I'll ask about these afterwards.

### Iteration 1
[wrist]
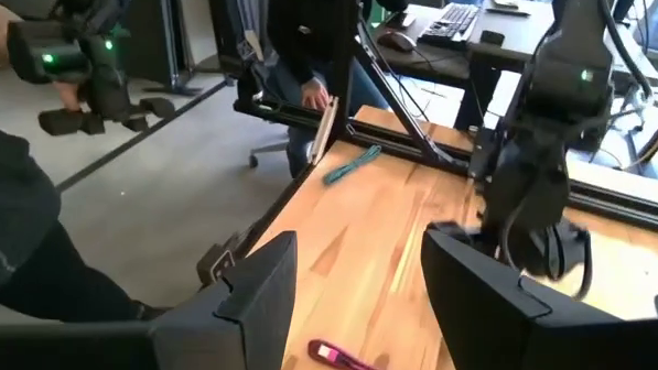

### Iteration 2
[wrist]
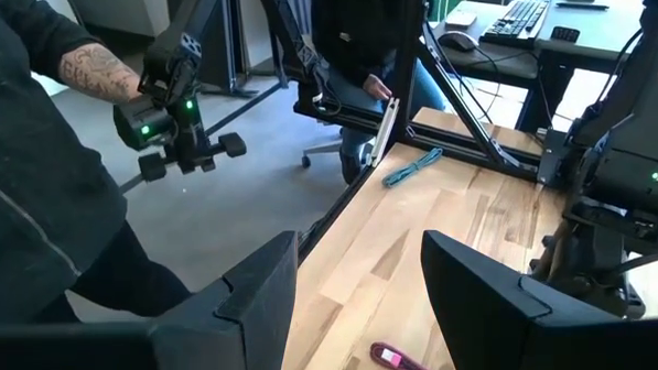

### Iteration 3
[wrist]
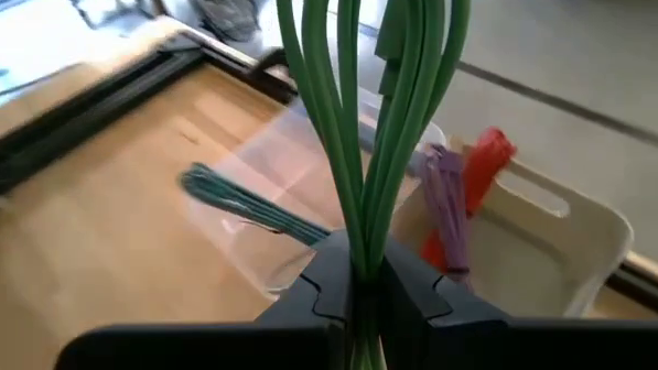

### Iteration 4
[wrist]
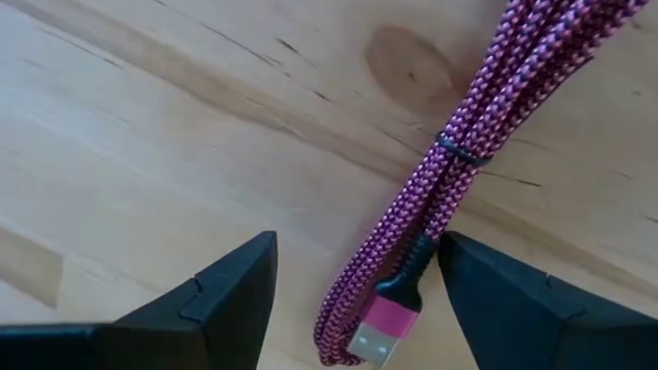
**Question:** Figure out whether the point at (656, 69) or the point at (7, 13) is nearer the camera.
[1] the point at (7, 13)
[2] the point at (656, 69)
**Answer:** 2

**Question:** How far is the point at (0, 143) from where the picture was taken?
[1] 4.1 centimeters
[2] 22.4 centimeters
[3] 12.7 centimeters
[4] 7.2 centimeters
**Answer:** 3

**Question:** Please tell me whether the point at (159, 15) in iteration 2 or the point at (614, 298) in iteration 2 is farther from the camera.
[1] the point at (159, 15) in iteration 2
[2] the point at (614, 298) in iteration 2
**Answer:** 1

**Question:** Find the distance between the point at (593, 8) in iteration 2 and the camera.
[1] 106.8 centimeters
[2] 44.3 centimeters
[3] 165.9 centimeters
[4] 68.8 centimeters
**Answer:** 1

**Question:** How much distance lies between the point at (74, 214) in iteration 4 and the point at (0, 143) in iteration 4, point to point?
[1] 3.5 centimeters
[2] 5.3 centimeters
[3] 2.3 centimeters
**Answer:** 1

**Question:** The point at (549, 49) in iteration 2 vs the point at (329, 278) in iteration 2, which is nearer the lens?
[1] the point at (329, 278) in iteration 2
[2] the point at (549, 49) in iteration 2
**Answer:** 1

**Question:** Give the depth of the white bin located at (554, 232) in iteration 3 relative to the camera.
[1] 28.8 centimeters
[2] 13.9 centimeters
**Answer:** 1

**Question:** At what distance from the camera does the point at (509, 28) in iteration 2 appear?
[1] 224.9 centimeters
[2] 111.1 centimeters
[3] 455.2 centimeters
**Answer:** 2

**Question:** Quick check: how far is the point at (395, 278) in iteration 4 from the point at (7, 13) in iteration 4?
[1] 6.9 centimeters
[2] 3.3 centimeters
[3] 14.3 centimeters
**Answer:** 3

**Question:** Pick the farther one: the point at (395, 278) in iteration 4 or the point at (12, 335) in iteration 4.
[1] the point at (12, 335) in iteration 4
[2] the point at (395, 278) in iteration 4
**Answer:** 2

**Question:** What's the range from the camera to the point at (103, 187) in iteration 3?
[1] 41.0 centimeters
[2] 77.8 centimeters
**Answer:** 1

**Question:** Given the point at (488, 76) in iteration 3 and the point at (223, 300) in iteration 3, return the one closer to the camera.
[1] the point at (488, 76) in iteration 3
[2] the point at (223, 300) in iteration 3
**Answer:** 2

